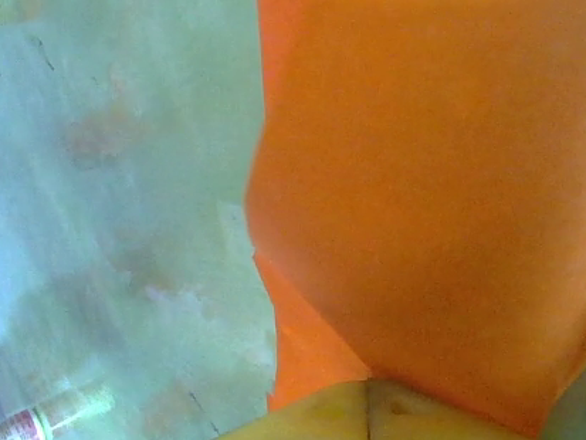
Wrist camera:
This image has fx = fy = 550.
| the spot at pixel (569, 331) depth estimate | 6.0cm |
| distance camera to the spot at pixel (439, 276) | 7.2cm |
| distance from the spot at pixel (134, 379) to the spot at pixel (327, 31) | 16.8cm |
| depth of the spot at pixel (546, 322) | 6.1cm |
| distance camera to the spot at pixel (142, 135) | 14.1cm |
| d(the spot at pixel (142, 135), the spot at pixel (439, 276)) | 9.4cm |
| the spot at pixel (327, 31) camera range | 7.6cm |
